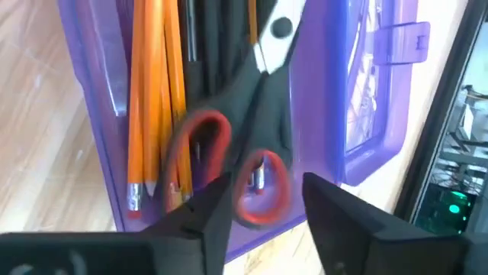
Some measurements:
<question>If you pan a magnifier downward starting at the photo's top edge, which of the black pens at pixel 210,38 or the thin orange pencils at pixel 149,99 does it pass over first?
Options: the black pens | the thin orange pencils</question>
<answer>the black pens</answer>
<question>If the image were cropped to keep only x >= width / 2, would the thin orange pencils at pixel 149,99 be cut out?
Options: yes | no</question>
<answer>yes</answer>
